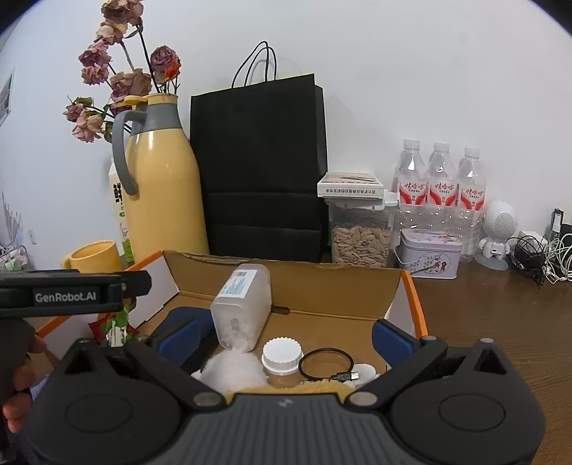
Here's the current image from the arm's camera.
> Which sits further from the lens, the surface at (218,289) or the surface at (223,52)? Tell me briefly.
The surface at (223,52), it's more distant.
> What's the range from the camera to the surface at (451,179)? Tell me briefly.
The depth is 0.416 meters.
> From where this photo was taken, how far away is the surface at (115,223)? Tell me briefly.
Roughly 0.733 meters from the viewpoint.
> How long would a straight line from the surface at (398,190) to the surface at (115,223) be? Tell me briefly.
Close to 0.812 meters.
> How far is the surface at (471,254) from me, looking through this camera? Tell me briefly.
It's about 0.444 meters away.
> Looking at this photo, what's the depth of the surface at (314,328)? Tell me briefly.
About 0.296 meters from the camera.
